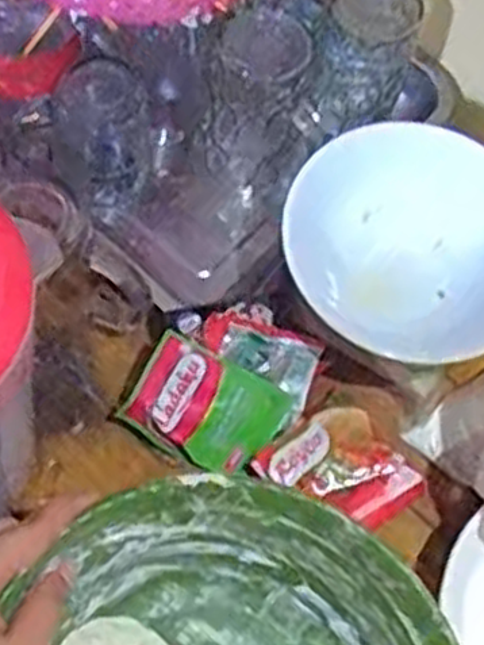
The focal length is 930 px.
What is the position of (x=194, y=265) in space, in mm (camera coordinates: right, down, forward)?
(-34, -40, 650)

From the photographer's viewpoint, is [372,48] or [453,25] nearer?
[372,48]

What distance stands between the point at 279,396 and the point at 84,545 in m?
0.17

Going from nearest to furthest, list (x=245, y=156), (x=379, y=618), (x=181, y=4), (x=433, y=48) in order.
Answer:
(x=379, y=618)
(x=181, y=4)
(x=245, y=156)
(x=433, y=48)

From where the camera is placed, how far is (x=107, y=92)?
0.61 metres

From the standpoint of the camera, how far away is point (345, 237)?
23.08 inches

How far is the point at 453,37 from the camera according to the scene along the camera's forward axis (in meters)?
0.69

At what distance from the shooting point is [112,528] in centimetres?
48.4

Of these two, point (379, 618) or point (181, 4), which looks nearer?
point (379, 618)

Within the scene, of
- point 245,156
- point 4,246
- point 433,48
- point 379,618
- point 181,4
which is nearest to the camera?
point 4,246

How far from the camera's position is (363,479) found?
1.878ft

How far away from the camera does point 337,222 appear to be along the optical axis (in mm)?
589

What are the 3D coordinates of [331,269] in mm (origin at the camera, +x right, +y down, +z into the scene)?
(54, -32, 566)

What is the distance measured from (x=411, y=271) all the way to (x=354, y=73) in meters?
0.13

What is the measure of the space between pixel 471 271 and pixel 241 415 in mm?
169

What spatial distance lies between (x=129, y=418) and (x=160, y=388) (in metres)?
0.03

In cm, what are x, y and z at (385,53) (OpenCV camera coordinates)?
(9.3, -17.5, 60.4)

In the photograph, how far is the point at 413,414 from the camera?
626 millimetres

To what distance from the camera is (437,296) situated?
1.964ft

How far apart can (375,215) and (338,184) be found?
0.04m

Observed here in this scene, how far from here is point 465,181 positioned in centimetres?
59.8

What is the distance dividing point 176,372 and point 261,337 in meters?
0.06

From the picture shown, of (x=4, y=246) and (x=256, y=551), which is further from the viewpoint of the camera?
(x=256, y=551)
